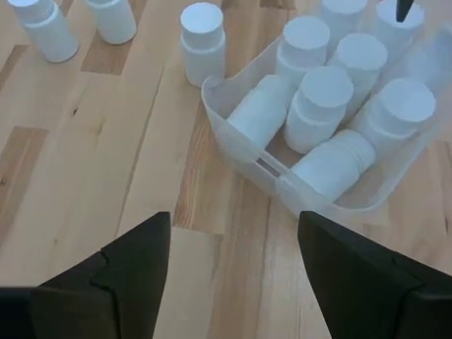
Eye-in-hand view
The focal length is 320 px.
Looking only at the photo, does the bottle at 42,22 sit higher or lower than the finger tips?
Higher
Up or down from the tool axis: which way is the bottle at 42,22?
Up
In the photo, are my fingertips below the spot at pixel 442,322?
No
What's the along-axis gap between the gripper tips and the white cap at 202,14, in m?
0.197 m
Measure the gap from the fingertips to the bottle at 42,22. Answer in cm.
29.5 cm
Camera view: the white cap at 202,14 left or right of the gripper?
Left
